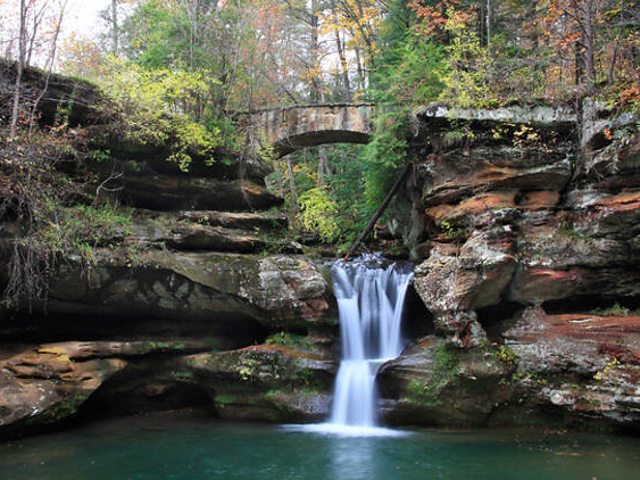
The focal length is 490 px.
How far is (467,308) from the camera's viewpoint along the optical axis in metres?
10.3

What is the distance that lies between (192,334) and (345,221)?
24.5 ft

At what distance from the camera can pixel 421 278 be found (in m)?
10.9

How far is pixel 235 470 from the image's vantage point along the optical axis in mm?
7431

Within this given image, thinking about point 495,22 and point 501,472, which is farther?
point 495,22

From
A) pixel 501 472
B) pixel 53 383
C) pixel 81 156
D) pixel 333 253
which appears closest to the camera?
pixel 501 472

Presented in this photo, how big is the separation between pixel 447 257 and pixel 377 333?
2.54 meters

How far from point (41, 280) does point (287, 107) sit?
863cm

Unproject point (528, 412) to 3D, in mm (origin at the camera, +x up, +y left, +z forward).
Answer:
(-3337, -4029, 9563)

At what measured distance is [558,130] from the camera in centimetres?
1136

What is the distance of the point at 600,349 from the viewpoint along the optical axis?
922 centimetres

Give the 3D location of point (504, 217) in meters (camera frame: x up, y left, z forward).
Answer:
(0.48, -3.97, 10.63)

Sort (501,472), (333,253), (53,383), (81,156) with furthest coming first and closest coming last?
(333,253), (81,156), (53,383), (501,472)

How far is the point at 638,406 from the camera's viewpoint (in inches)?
335

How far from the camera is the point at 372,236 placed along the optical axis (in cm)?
1673

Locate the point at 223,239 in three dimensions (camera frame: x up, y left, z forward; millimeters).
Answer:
(15, 2428, 12277)

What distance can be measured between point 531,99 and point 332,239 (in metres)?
8.06

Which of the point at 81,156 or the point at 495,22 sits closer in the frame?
the point at 81,156

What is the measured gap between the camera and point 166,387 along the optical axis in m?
11.3

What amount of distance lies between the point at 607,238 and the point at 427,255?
4176 mm

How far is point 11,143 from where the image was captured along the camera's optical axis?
9255 millimetres

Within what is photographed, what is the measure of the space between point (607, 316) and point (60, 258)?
36.4 ft

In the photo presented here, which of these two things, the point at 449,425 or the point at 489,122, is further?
the point at 489,122
